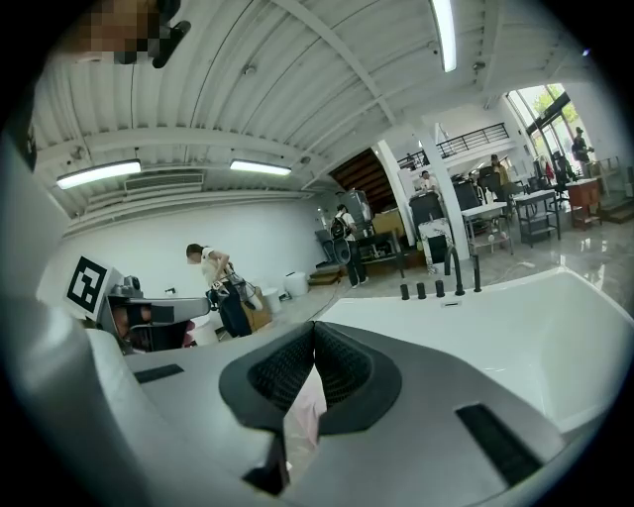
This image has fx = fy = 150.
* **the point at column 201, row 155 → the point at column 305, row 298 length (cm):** 319.6
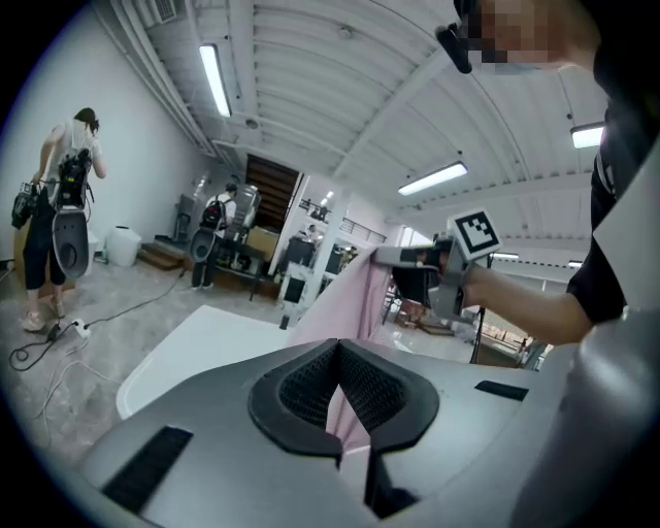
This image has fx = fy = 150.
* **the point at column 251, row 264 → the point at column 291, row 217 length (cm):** 128.9
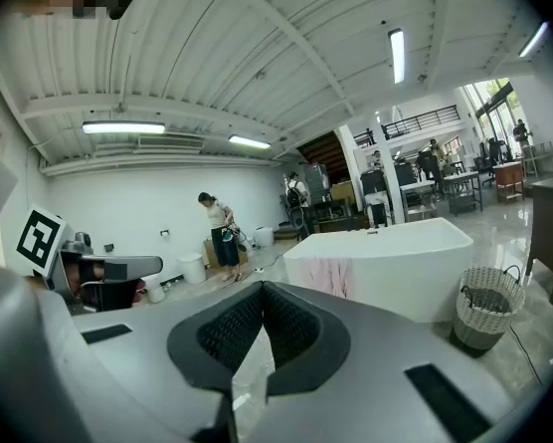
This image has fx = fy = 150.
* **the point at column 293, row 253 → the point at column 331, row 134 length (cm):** 403.1
